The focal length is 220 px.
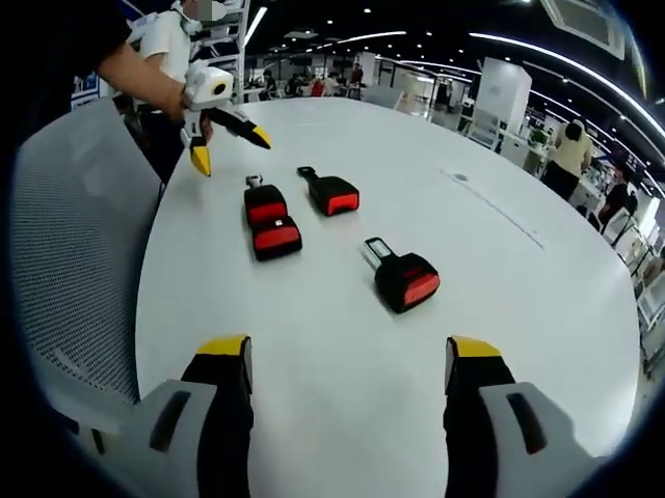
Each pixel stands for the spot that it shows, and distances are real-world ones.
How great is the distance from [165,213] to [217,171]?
162mm

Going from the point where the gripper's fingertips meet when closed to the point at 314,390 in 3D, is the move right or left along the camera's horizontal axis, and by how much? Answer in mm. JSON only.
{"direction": "left", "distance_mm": 23}

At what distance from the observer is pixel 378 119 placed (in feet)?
2.972

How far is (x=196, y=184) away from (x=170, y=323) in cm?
31.0

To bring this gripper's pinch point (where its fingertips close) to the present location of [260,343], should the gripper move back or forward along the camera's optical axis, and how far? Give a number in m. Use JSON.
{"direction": "forward", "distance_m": 0.035}

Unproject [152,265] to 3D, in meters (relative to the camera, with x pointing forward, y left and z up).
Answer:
(0.202, 0.237, -0.022)

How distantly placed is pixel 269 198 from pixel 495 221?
0.397 m

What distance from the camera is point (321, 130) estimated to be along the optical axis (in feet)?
2.205

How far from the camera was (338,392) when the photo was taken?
13.8cm

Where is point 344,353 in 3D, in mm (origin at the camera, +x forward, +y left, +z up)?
(163, -3, -85)

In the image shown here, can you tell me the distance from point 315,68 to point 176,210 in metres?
6.576

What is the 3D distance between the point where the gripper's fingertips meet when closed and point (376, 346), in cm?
5.5

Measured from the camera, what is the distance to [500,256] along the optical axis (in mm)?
270

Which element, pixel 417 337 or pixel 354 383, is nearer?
pixel 354 383

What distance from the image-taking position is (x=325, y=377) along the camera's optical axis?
0.481ft

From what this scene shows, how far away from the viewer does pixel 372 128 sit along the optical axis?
0.758 m

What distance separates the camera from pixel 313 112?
93.7cm

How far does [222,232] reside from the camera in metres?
0.257

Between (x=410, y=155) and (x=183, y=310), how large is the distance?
0.618m

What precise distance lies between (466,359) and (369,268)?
6.69 inches

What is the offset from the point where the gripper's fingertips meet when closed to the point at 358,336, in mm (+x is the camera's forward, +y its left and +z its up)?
(50, -12, -14)

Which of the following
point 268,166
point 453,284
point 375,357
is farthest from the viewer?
point 268,166

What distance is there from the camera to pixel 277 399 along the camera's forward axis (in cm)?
12.8

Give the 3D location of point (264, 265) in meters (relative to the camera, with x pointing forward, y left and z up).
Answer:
(0.225, 0.081, -0.019)

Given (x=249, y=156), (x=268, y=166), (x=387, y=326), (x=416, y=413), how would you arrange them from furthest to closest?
1. (x=249, y=156)
2. (x=268, y=166)
3. (x=387, y=326)
4. (x=416, y=413)

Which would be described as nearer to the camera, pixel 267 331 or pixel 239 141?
pixel 267 331
